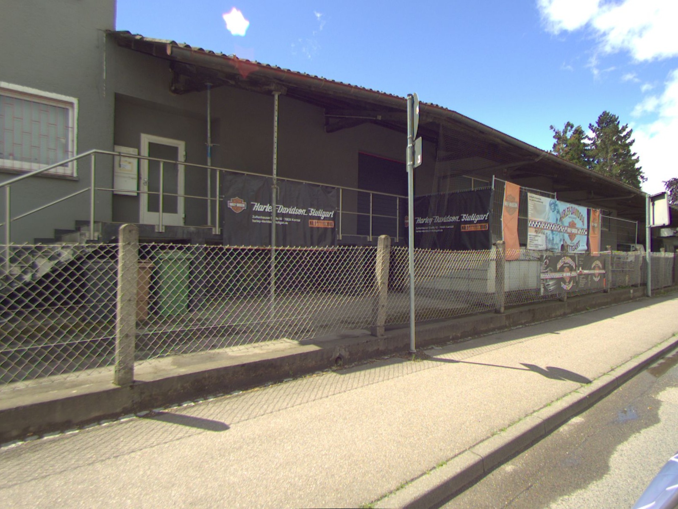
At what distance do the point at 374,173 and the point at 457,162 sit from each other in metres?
4.22

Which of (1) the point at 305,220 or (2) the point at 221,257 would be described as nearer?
(1) the point at 305,220

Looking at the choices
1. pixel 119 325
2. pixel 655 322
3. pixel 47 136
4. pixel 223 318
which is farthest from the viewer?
pixel 655 322

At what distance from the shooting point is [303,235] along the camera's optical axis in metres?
8.95

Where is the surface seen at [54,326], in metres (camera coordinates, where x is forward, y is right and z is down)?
(6.05, -4.04, 0.98)

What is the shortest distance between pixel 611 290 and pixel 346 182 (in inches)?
309

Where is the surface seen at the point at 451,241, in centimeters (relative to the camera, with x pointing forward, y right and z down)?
(1003, 270, -30)

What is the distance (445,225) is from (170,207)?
22.8 ft

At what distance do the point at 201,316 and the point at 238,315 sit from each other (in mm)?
581

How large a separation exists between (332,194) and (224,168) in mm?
4377

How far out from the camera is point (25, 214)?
589 centimetres

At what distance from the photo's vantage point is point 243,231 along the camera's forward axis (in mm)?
8090

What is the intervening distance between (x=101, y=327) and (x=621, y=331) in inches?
333

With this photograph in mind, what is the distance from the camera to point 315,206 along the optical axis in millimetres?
9182

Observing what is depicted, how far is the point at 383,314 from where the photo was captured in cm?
765

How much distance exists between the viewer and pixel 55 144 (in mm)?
7661

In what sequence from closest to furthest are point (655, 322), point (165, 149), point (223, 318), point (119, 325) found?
point (119, 325) < point (223, 318) < point (655, 322) < point (165, 149)

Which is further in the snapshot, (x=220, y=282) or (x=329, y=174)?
(x=329, y=174)

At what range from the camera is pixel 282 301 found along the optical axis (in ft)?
28.8

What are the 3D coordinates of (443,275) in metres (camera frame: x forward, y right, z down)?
(10.31, 2.56, 0.50)

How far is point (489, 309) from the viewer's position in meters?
8.54

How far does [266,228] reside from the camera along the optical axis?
8.40 metres

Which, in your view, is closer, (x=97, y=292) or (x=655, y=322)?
(x=97, y=292)
